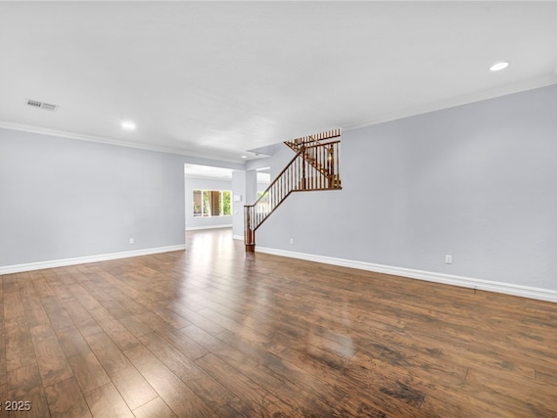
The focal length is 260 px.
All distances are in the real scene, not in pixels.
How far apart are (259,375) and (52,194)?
5.75 m

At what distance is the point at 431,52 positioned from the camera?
254cm

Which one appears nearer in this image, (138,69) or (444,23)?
(444,23)

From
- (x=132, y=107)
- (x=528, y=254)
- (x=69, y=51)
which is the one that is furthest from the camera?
(x=132, y=107)

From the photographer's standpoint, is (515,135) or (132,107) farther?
(132,107)

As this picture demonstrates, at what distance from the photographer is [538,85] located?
3056 mm

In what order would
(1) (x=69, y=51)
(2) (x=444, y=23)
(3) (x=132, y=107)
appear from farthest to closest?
(3) (x=132, y=107) > (1) (x=69, y=51) > (2) (x=444, y=23)

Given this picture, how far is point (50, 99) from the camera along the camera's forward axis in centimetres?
377

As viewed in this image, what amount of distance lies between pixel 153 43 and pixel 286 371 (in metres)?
3.05

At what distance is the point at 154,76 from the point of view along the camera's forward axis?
3.07 meters

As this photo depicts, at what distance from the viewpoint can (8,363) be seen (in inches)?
83.1

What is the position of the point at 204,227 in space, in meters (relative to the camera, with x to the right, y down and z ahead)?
(-3.65, 0.93, 12.84)

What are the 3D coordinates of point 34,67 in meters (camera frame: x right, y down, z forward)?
(-2.64, -1.54, 2.90)

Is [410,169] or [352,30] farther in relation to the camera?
[410,169]

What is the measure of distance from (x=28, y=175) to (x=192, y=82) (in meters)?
4.19

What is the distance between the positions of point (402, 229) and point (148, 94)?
4.37 m

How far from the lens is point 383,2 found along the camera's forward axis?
6.31 feet

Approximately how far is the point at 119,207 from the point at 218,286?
12.3 ft

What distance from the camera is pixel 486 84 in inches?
126

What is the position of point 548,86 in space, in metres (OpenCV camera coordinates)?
(3.33, -1.51, 3.01)

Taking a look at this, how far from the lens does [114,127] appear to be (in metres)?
5.11

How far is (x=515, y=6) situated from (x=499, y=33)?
35cm

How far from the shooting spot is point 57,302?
11.2 feet
